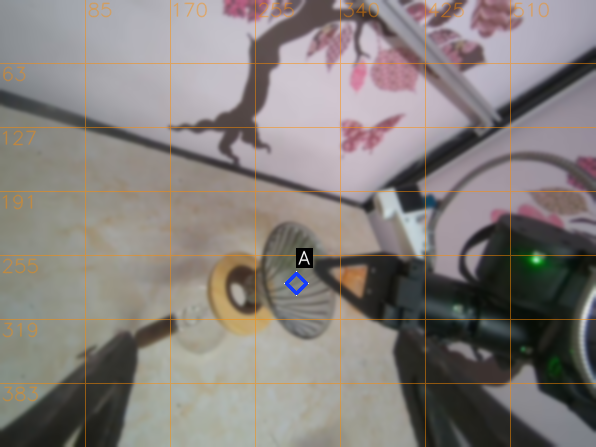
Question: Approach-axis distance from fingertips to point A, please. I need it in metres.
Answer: 0.178 m.

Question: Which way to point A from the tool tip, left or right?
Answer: Right.

